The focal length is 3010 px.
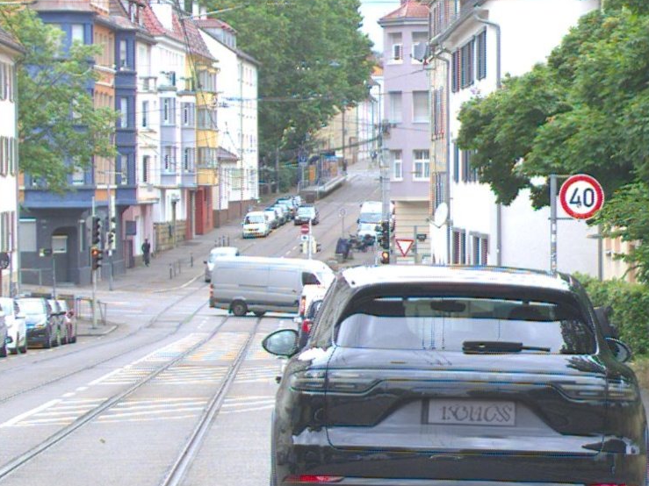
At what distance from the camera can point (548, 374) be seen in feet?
48.3

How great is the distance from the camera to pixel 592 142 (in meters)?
40.4

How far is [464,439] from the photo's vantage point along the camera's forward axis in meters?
14.5

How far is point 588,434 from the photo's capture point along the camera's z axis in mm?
14609

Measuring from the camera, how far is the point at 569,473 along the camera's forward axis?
14.6m

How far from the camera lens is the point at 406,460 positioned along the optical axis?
574 inches
